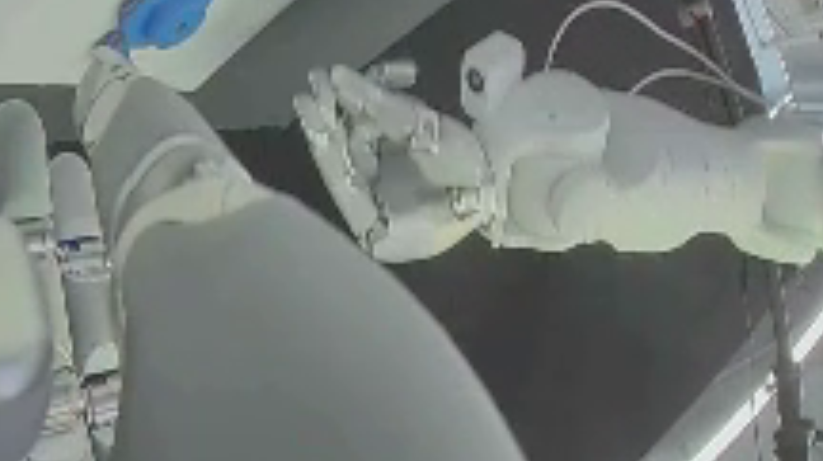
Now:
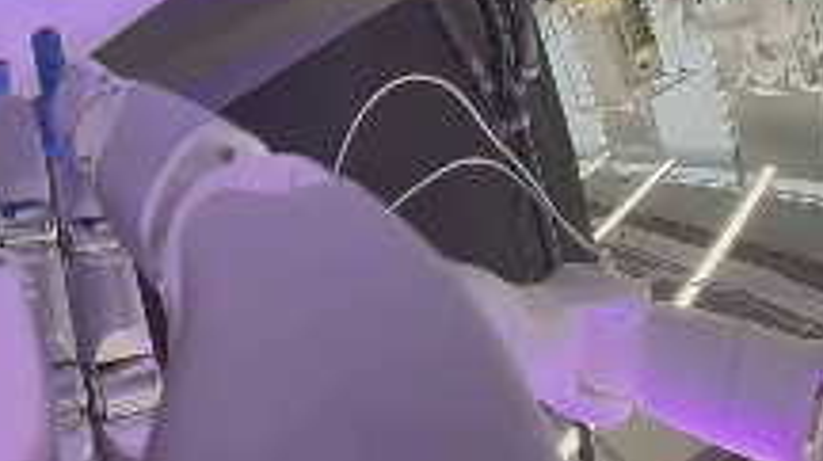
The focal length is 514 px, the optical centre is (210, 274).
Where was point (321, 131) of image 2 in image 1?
[537, 32]
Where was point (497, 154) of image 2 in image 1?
[686, 41]
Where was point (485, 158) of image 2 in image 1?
[676, 44]
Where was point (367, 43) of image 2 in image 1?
out of view
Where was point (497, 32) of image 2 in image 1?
out of view
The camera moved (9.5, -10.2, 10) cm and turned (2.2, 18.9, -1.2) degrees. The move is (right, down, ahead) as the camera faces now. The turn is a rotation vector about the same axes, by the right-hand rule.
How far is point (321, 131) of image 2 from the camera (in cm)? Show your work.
Same point in image 1: (537, 32)
Lens distortion: too large to triangulate
Depth: about 62.5 cm
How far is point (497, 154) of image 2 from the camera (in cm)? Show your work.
Same point in image 1: (686, 41)
Lens distortion: too large to triangulate
Depth: about 62.6 cm
